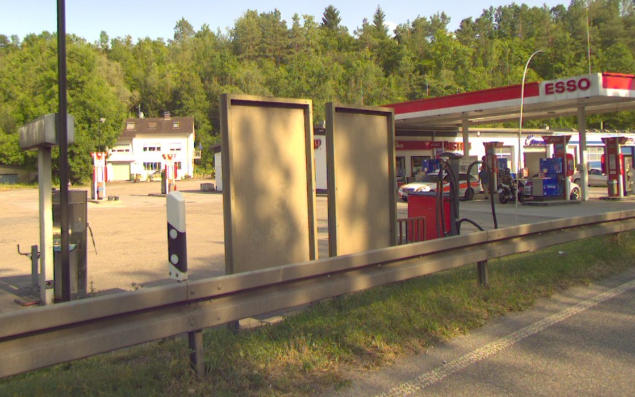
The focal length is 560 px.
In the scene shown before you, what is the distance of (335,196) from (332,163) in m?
0.35

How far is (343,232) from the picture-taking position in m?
6.54

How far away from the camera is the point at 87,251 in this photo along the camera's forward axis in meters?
12.7

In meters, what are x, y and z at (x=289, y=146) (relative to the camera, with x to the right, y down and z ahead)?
(-0.29, -0.52, 5.82)

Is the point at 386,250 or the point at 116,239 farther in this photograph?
the point at 116,239

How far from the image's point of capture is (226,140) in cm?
509

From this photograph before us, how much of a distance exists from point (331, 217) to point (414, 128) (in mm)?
34741

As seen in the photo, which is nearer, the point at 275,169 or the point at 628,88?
the point at 275,169

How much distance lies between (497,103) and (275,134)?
25.1 m

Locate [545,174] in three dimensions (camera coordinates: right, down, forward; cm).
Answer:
(1046, -118, 2857)

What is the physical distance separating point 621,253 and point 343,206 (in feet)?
15.8

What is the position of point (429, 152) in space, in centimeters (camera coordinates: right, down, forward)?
(764, -316, 4127)

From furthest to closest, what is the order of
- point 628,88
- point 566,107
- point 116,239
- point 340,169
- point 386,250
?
point 566,107, point 628,88, point 116,239, point 386,250, point 340,169

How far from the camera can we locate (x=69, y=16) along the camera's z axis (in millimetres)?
4062

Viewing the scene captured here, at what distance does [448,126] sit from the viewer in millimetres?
42311

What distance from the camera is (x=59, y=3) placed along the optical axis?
4077mm

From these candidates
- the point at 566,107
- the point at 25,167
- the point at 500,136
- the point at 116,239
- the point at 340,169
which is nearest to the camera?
the point at 340,169

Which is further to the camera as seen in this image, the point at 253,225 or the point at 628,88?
the point at 628,88

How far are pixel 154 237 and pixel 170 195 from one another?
41.3 feet

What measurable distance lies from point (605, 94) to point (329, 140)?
25743 mm

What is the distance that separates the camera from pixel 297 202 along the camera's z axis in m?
5.94

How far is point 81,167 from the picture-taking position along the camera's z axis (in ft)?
208

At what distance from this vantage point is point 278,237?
15.4 meters
